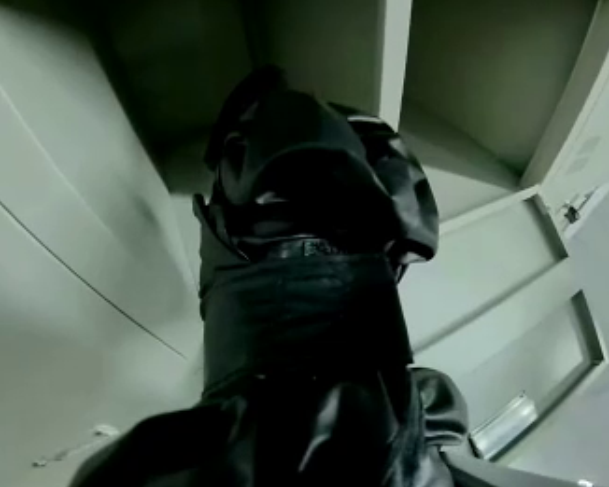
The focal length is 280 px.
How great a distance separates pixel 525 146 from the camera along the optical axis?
0.298 meters

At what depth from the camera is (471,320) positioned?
0.781 feet

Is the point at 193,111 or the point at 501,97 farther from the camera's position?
the point at 193,111

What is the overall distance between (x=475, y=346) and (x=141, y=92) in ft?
1.813

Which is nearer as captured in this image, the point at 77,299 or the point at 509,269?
the point at 77,299

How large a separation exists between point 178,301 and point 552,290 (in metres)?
0.378

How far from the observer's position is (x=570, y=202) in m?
0.382

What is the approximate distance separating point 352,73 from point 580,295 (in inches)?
14.03

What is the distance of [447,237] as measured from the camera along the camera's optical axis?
0.914ft

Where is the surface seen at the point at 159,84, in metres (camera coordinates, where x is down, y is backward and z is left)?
(-0.253, -0.408, 0.219)

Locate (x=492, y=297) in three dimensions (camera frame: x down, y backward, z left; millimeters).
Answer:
(47, -249, -191)

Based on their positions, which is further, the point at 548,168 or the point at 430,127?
the point at 430,127

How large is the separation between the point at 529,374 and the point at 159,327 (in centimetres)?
35.5

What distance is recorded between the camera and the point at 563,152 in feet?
0.862

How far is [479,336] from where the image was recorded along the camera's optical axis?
22.6cm

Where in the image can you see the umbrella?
[309, 329]

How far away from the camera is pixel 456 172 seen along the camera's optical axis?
33.9 centimetres

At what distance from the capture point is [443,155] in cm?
36.3
